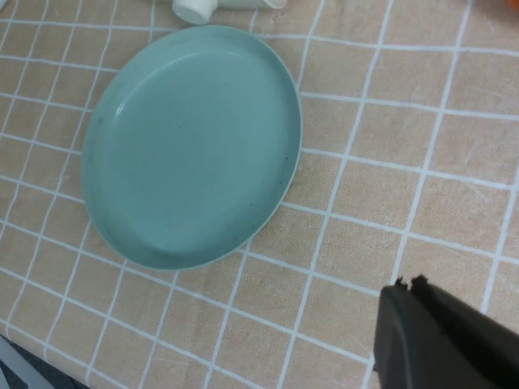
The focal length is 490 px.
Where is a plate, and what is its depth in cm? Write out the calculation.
Location: (191, 152)
Opposite edges: (134, 262), (248, 33)
Size in the image = √((248 - 134)² + (262 - 33)²) = 256 px
Physical size ≈ 18.9 cm
Depth = focal length · physical size / size in the image = 490 · 18.9 / 256 = 36.2 cm
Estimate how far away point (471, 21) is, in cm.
30.5
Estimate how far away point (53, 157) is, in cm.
44.9
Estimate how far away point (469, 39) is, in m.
0.303
